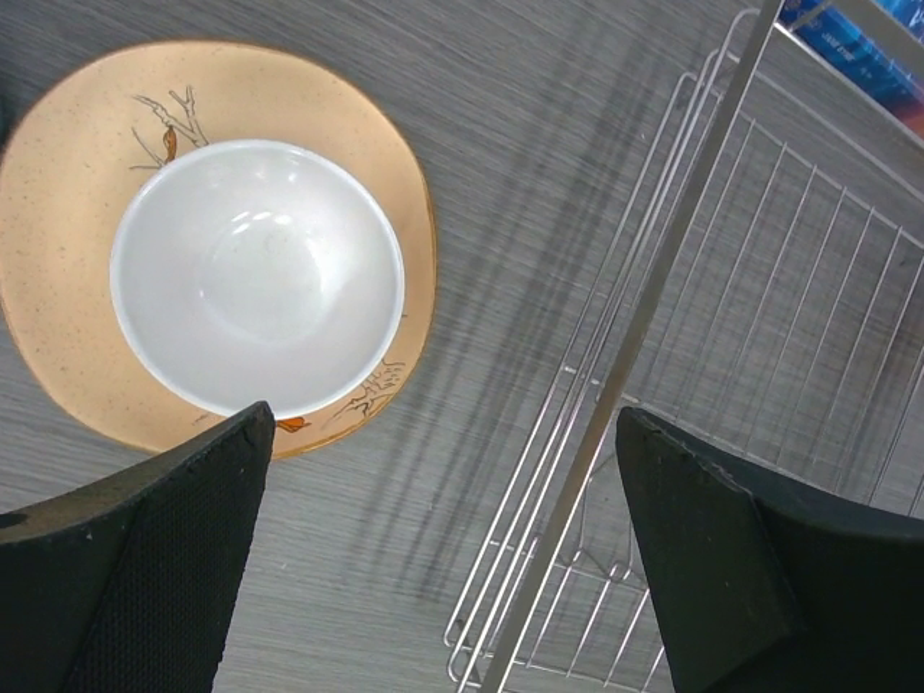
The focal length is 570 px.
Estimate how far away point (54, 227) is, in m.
0.251
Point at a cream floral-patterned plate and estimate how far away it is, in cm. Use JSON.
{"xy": [146, 104], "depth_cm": 25.9}
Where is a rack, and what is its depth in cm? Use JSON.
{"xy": [752, 311], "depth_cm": 39.4}
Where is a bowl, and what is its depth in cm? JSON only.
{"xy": [257, 267], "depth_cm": 27.6}
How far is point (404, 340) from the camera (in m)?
0.299
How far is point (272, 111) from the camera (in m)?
0.276
